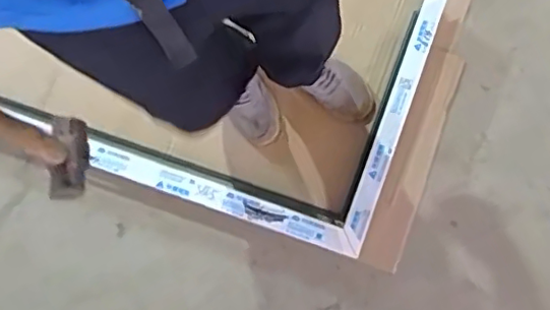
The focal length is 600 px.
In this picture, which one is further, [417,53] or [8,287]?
[8,287]

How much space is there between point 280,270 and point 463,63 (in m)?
0.60

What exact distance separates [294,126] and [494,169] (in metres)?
0.45

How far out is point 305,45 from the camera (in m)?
0.95

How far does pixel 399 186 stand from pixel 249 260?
1.152 feet

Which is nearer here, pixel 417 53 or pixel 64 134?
pixel 64 134

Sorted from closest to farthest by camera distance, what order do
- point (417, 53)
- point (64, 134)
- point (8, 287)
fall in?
point (64, 134) → point (417, 53) → point (8, 287)

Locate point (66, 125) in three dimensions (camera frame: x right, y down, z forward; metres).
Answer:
(-0.269, -0.046, 0.886)

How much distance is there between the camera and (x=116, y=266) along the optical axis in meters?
1.46

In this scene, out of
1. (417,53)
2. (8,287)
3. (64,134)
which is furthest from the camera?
(8,287)

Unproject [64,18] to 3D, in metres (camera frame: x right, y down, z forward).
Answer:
(-0.159, -0.110, 0.504)

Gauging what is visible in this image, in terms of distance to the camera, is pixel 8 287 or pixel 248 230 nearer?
pixel 248 230

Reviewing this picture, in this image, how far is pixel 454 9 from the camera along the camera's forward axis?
1.32 metres

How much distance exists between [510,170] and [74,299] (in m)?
0.98

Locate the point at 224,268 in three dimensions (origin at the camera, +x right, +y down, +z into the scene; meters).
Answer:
(-0.093, 0.234, 1.370)

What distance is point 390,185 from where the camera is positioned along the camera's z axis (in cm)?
129.1

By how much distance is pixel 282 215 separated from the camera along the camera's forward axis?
4.173 ft

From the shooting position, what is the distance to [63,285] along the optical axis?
4.825 feet

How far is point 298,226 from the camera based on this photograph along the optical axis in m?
1.26

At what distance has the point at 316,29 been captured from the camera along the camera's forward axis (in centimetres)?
88.4

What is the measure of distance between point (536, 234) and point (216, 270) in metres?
0.69

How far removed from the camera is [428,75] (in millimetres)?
1306

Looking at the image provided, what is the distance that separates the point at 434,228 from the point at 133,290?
2.188ft
